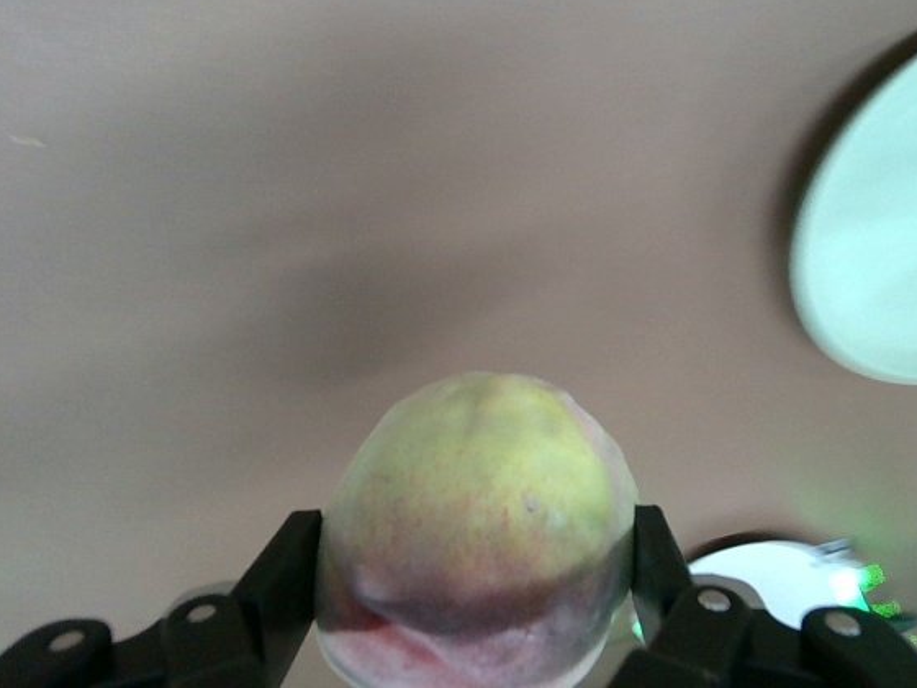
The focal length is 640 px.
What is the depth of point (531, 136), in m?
0.322
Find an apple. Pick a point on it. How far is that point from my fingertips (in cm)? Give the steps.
Where the fingertips would meet: pixel (476, 528), depth ~ 16.4 cm
Apple: pixel (478, 525), depth ~ 12.7 cm
Forward = object depth - fingertip depth = 12.7 - 16.4 = -3.7 cm
Right of the fingertips ~ 0.3 cm
Down from the fingertips ~ -1.4 cm
Distance = sqrt(forward**2 + right**2 + down**2) = sqrt((-3.7)**2 + 0.3**2 + (-1.4)**2) = 4.0 cm
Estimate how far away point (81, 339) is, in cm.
37.1
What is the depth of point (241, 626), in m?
0.107
